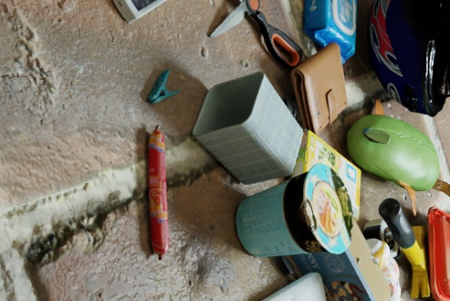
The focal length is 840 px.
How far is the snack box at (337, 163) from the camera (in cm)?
121.7
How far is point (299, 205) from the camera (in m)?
0.985
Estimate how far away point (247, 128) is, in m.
1.003
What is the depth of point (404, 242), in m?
1.258
